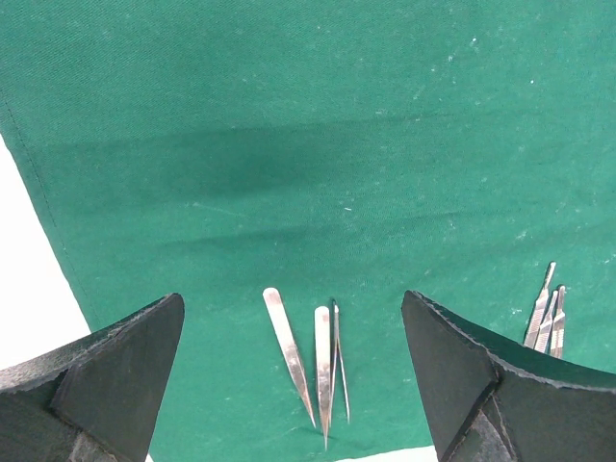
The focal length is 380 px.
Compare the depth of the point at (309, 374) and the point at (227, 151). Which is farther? point at (309, 374)
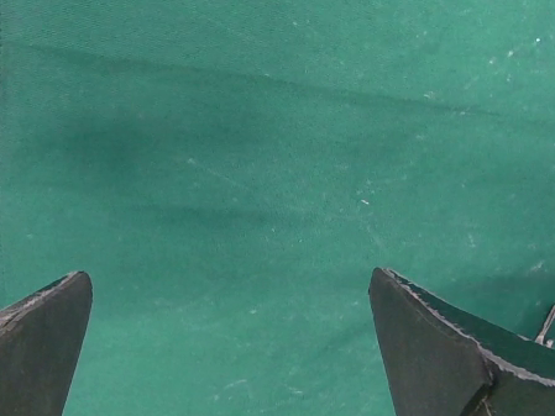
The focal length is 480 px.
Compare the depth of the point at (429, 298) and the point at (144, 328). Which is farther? point at (144, 328)
